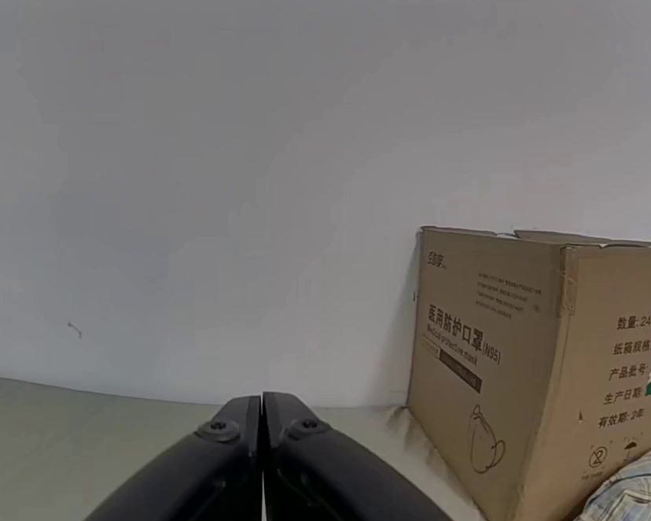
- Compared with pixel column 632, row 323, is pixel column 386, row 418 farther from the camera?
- yep
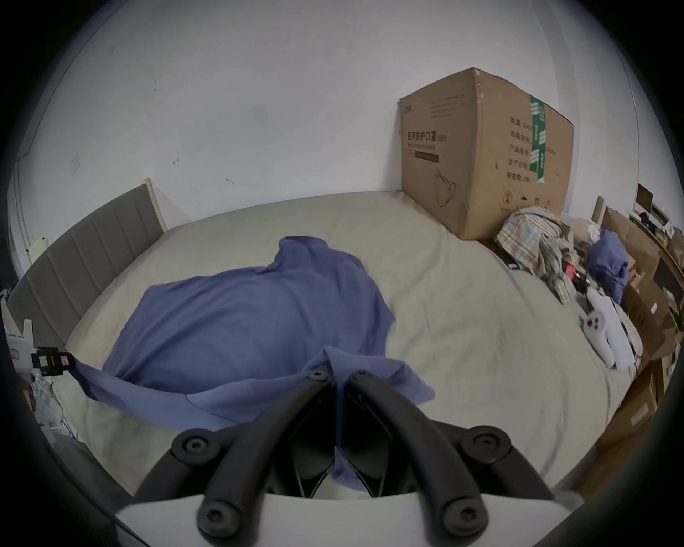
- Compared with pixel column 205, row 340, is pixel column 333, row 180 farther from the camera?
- yep
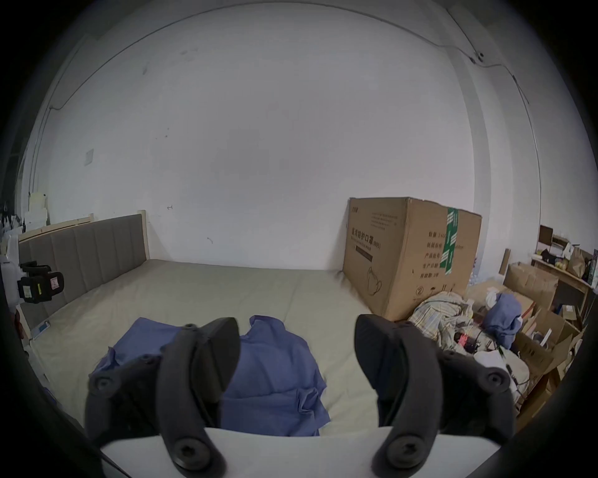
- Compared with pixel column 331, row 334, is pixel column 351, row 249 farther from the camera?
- yep
